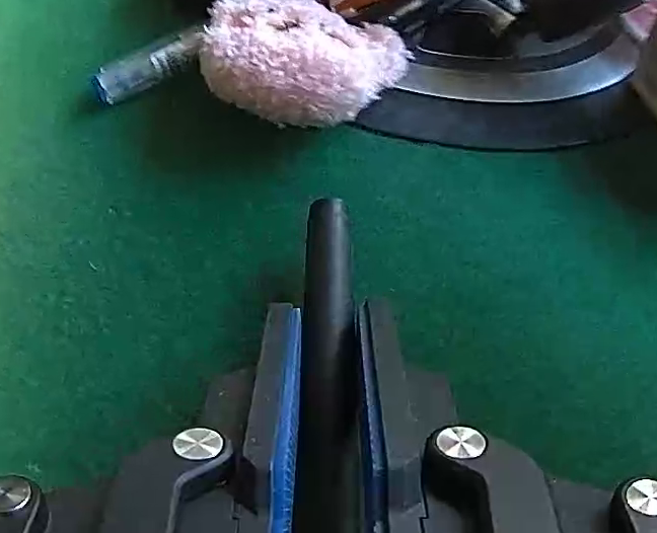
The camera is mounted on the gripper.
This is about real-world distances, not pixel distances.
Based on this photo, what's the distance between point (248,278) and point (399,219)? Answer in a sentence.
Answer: It comes to 0.041 m.
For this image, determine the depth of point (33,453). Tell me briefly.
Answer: Depth: 0.118 m.
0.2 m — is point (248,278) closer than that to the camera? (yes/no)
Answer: yes
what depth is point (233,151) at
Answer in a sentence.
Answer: Its depth is about 0.167 m.
